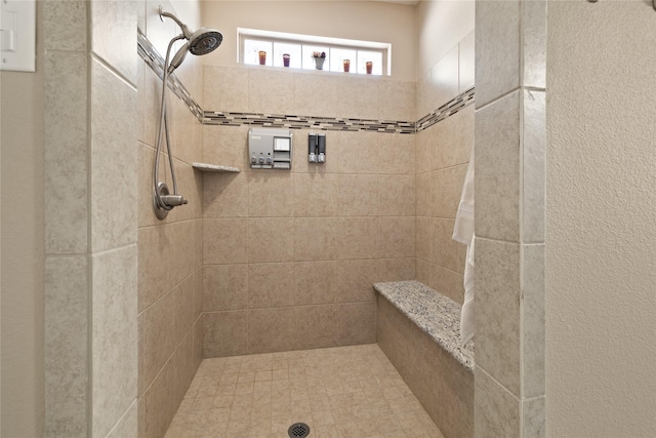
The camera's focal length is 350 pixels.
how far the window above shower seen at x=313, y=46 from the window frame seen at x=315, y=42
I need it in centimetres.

3.2 centimetres

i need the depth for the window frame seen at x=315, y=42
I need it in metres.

2.646 metres

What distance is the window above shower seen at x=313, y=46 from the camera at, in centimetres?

266.0 centimetres

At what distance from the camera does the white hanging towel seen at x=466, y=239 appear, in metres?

1.436 metres

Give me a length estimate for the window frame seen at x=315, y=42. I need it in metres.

1.160 metres

